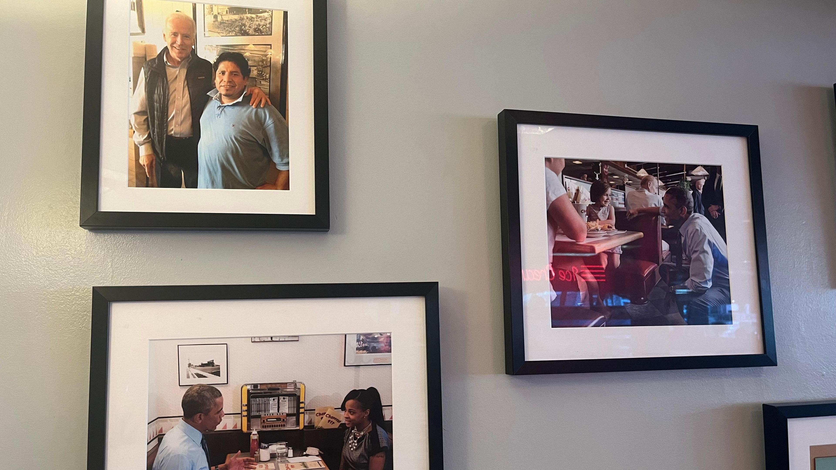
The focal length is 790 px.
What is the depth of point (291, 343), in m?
0.890
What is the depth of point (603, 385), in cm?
98.6
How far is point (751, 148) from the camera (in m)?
1.046
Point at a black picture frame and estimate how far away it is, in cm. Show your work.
Position in the image: (515, 245)
Endpoints: (500, 197), (771, 313)
Apparent size = √((771 - 500)² + (313 - 197)²) = 295 px
Actual size ≈ 36.1 cm
Distance from the camera = focal length × actual size / apparent size = 790 × 36.1 / 295 = 96.7 cm
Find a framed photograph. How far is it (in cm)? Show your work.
Position in the image: (631, 245)
Endpoints: (501, 175), (772, 318)
Apparent size = √((772 - 501)² + (318 - 175)²) = 306 px
Actual size ≈ 38.4 cm
Distance from the camera = focal length × actual size / apparent size = 790 × 38.4 / 306 = 99.1 cm
